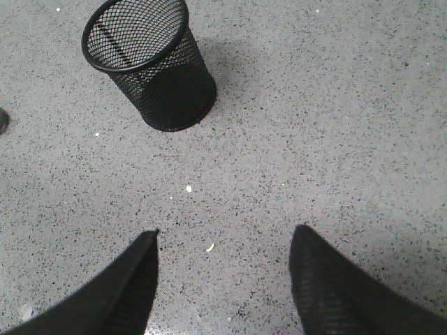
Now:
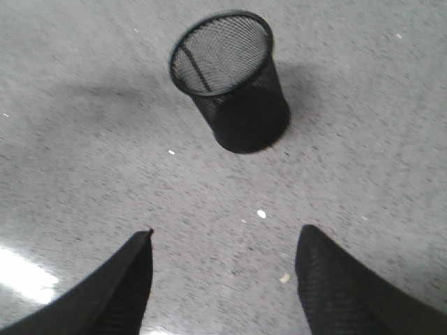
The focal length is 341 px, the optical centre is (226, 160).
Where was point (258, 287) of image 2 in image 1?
[184, 260]
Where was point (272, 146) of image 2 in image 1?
[199, 123]
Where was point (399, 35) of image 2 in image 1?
[317, 10]
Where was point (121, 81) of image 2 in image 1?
[42, 63]
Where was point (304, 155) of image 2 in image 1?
[229, 129]
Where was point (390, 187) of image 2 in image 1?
[307, 154]
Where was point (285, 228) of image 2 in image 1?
[211, 201]
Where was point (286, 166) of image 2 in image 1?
[212, 141]
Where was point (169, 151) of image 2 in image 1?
[94, 133]
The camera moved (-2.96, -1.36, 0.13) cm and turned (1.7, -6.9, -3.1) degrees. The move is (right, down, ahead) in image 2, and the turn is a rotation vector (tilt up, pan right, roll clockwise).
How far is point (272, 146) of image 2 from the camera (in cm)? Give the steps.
In image 1: (199, 123)
Lens distortion: small
Corrected for the turn = (199, 123) rotated by (-1.7, 6.9, 3.1) degrees = (242, 133)
Disparity in x = 242 - 272 = -30 px
Pixels from centre = 242 - 226 = 16 px
Depth = (focal length * move right - pixels from centre * move ahead) / disparity = (341 * (-2.96) - 16 * 0.13) / (-30) = (-1009.36 - 2.08) / (-30) = -1011.44 / (-30) = 33.7 cm
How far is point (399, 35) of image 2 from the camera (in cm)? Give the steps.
In image 1: (317, 10)
Lens distortion: small
Corrected for the turn = (317, 10) rotated by (-1.7, 6.9, 3.1) degrees = (369, 22)
Disparity in x = 369 - 399 = -30 px
Pixels from centre = 369 - 226 = 143 px
Depth = (focal length * move right - pixels from centre * move ahead) / disparity = (341 * (-2.96) - 143 * 0.13) / (-30) = (-1009.36 - 18.59) / (-30) = -1027.95 / (-30) = 34.3 cm
